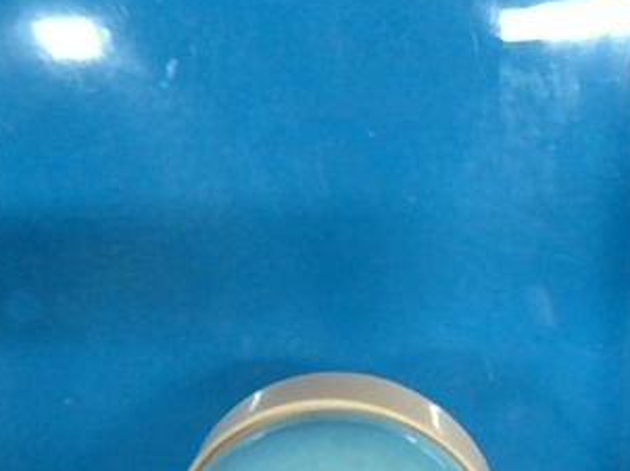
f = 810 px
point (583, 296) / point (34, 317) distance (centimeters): 12.9
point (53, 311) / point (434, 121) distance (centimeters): 10.0
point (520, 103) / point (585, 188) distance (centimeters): 2.4
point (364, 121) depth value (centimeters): 18.1
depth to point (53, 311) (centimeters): 19.7
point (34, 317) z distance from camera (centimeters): 19.8
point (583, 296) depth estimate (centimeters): 17.8
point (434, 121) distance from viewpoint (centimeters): 17.9
